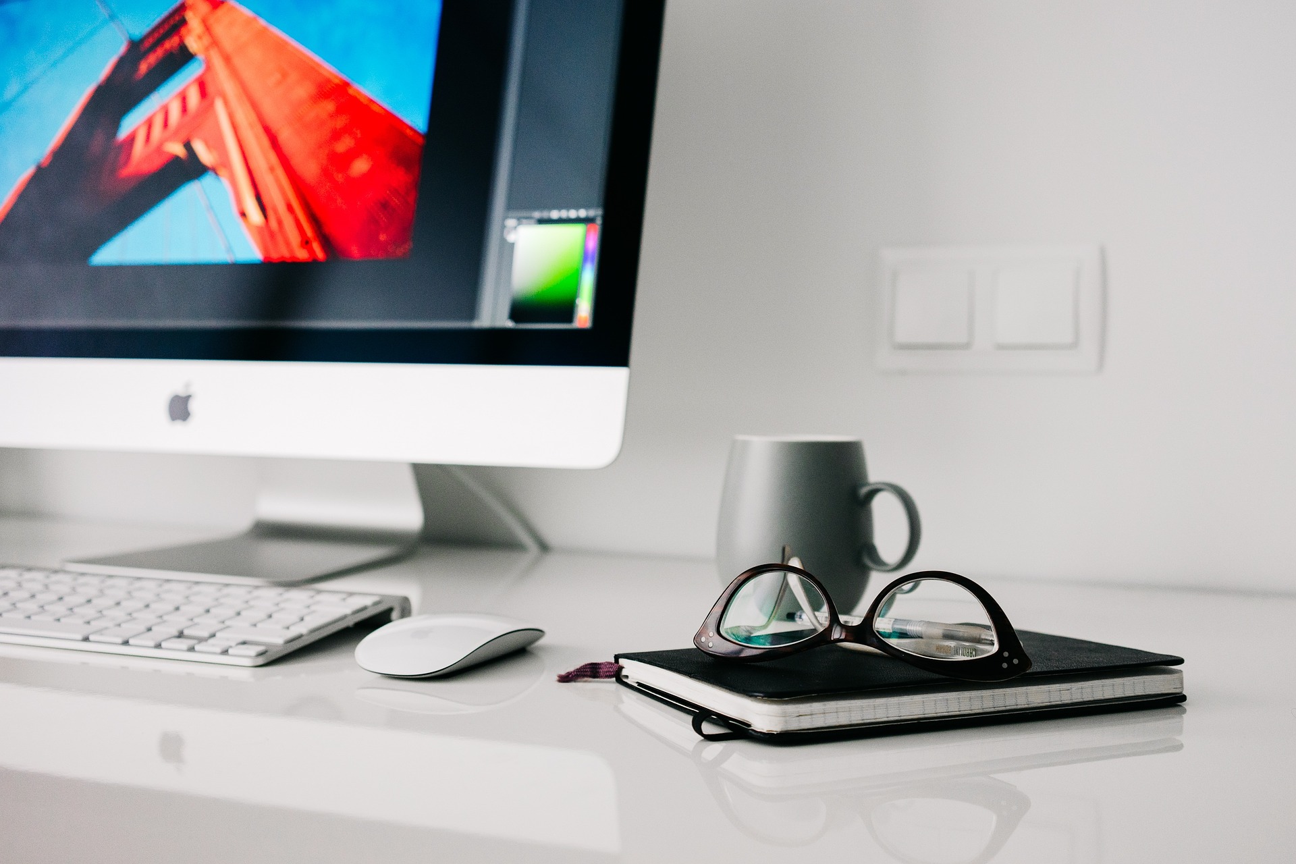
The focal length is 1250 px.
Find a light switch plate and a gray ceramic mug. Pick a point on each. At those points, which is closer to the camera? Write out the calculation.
Light switch plate: pixel (995, 307), depth ≈ 86.4 cm
Gray ceramic mug: pixel (806, 511), depth ≈ 68.6 cm
Comparison: 68.6 < 86.4
Answer: gray ceramic mug
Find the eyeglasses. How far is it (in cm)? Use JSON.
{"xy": [888, 624], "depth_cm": 51.5}
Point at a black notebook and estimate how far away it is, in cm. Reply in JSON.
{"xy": [901, 689], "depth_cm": 48.4}
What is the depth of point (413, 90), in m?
0.792
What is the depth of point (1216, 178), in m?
0.830
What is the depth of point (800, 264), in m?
0.913
